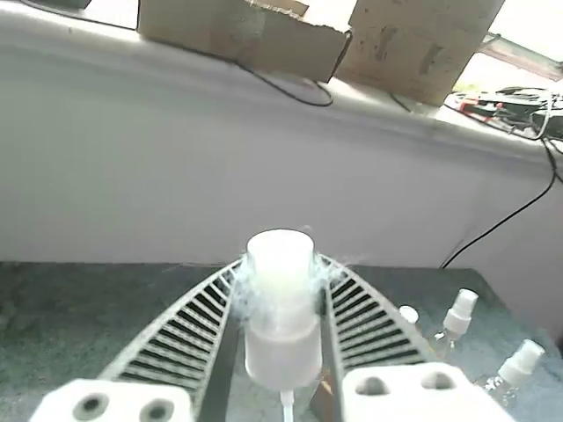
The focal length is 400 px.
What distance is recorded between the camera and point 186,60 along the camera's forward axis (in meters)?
0.376

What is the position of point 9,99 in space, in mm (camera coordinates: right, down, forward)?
(-245, -99, 356)

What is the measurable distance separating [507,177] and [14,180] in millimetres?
676

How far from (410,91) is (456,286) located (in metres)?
0.380

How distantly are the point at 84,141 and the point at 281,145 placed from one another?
214 mm

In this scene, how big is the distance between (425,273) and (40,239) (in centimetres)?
60.3

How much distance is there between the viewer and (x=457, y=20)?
485mm

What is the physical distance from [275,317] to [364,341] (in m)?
0.031

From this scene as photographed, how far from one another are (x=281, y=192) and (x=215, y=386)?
17.06 inches

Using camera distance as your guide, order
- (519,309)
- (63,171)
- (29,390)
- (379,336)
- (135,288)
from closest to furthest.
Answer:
(379,336) < (29,390) < (63,171) < (135,288) < (519,309)

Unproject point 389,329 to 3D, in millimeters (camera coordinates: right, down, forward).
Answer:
(26, 29, 98)

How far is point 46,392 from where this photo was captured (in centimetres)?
35.0

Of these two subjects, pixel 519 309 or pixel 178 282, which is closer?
pixel 178 282

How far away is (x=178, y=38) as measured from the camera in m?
0.364

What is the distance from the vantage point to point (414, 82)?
20.41 inches

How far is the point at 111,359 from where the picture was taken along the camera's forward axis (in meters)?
0.397

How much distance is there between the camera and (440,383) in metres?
0.078

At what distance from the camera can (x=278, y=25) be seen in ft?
1.229

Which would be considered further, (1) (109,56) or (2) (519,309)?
(2) (519,309)

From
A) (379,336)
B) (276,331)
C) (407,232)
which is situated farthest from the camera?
(407,232)

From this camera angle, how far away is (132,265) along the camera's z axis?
1.679 feet

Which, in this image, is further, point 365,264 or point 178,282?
point 365,264

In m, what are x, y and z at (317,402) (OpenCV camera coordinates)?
(0.037, 0.202, 0.418)
